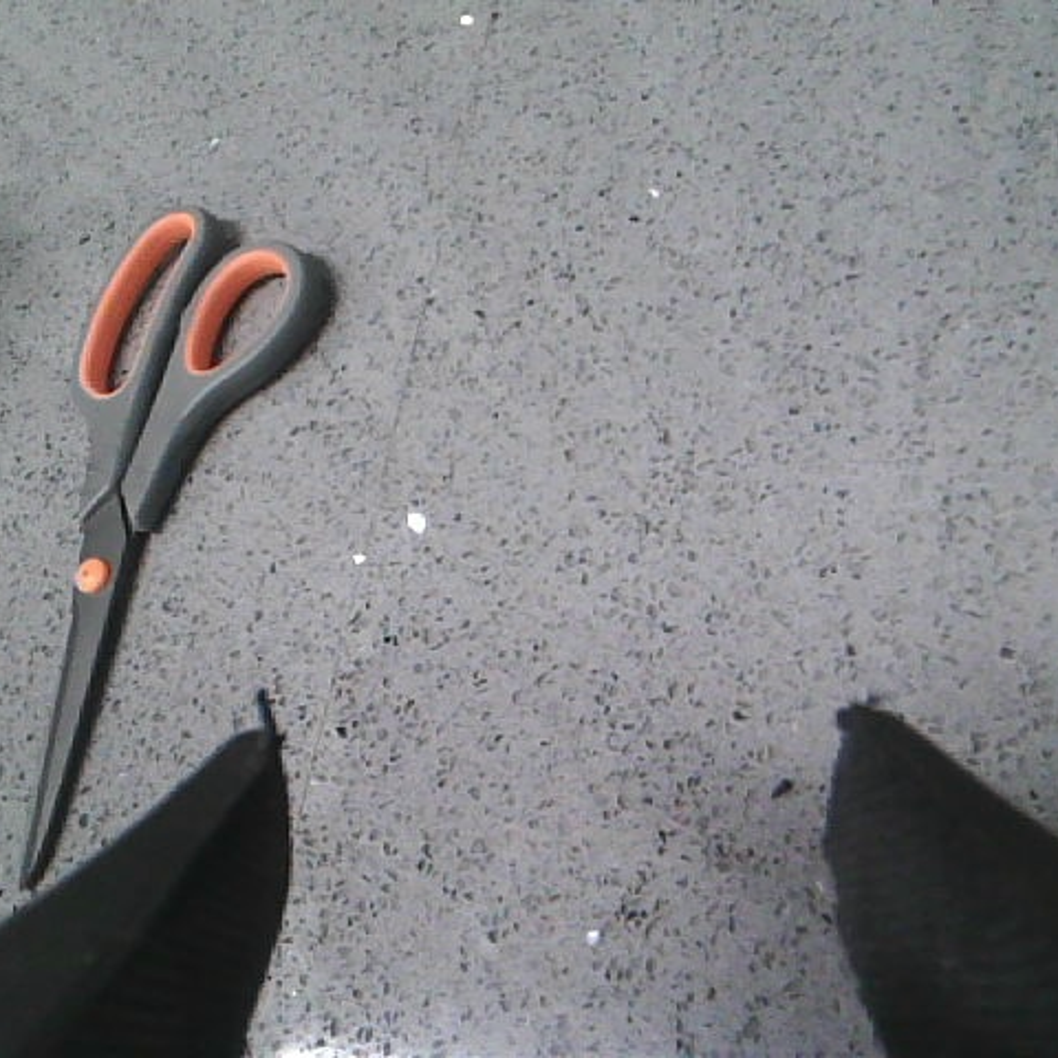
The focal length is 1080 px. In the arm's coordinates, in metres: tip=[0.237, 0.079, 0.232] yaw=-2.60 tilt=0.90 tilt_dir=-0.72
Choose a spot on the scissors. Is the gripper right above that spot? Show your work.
Scissors: at (153, 419)
Where the gripper would land: (788, 915)
Offset right in the image ≈ -0.160 m
Offset up in the image ≈ 0.143 m
Image right, in the arm's axes = (cos(yaw), sin(yaw)) = (cos(-2.60), sin(-2.60)) = (-0.857, -0.516)
Image up, in the arm's axes = (-sin(yaw), cos(yaw)) = (0.516, -0.857)
Move = offset right · image right + offset up · image up = -0.160 · (-0.857, -0.516) + 0.143 · (0.516, -0.857) = (0.211, -0.040) m
Target = tip + move = (0.237, 0.079) + (0.211, -0.040) = (0.448, 0.039) m
Distance to move = √(0.211² + (-0.040)²) = 0.215 m
Lined up (within 0.02 m)? 0.215 ≥ 0.02, so no
